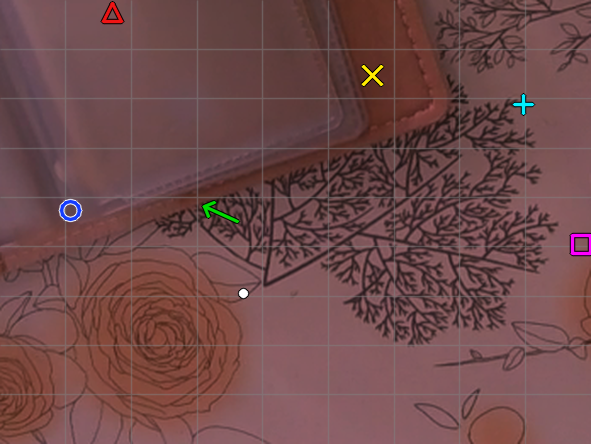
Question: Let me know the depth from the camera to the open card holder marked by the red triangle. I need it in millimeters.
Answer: approx. 137 mm

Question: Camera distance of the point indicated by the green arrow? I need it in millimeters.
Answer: approx. 144 mm

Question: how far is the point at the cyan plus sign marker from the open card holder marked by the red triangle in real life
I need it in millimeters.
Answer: approx. 85 mm

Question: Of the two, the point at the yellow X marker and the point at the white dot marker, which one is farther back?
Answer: the point at the white dot marker

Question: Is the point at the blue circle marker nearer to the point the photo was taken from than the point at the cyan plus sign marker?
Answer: no

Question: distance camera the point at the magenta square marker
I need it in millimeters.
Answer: approx. 130 mm

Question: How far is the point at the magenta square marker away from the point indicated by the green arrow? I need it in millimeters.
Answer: approx. 79 mm

